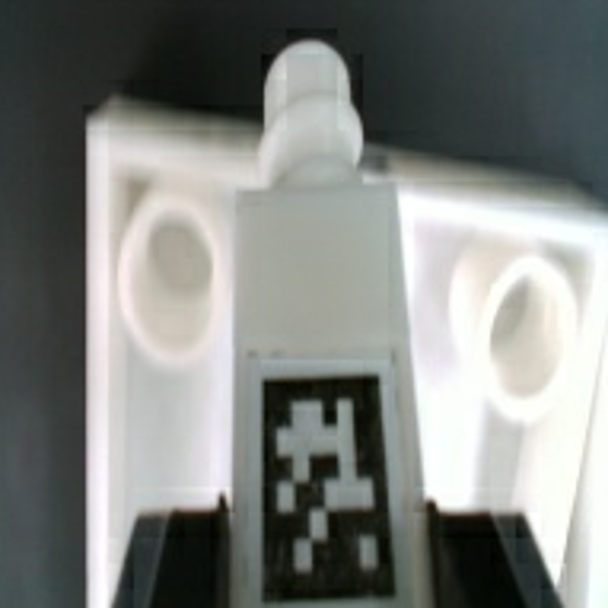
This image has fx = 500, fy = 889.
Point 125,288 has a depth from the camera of 15.9 cm.
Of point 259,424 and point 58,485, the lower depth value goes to point 259,424.
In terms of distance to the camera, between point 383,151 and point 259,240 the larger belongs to point 383,151.
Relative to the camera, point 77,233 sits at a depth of 17.6 cm.
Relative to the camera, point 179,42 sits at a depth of 16.6 cm.
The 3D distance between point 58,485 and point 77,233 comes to 5.9 cm.
